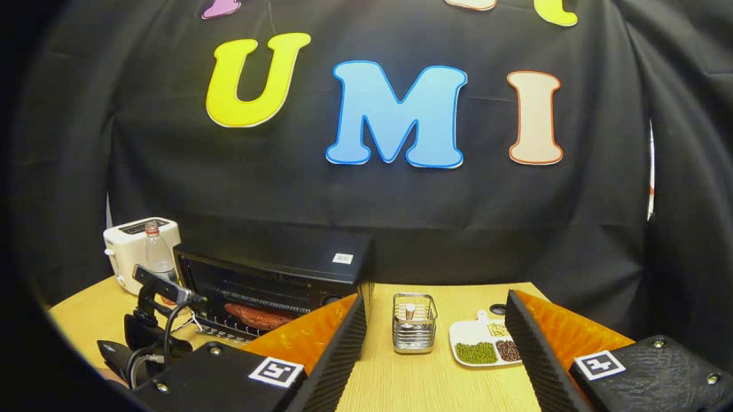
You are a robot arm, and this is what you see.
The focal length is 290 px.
Q: What's the z-distance of the basket at column 416, row 323 from the camera in inches? Round it. Write numbers in words.
A: Seventeen inches
Q: Find the distance between the food at column 257, row 315 and the camera. I need it in inches. Round it. Write numbers in words.
A: Sixteen inches
Q: depth from camera for the open oven at column 276, row 279
I need it in inches. Round it. Write numbers in words.
A: Fifteen inches
Q: Checking: how far is the point at column 657, row 97 from my camera right now in inches? Round it. Write numbers in words.
A: Eighteen inches
Q: Can you tell how far the point at column 426, row 8 is from the camera in inches? Round it. Write numbers in words.
A: Twenty-five inches
Q: In terms of distance from the camera, does the point at column 626, row 94 exceed the point at column 214, row 48?
A: No
